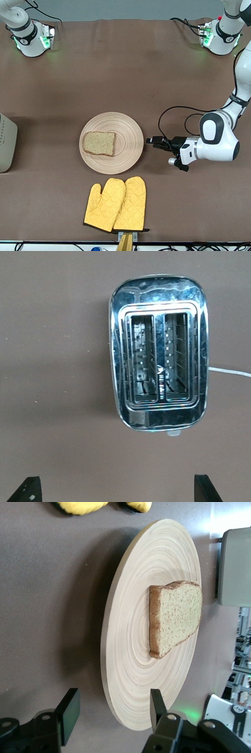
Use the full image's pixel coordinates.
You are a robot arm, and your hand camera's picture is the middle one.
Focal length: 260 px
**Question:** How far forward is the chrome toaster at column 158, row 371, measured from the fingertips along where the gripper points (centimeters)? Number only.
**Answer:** 26.1

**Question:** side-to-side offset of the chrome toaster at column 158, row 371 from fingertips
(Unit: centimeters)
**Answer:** right: 5.1

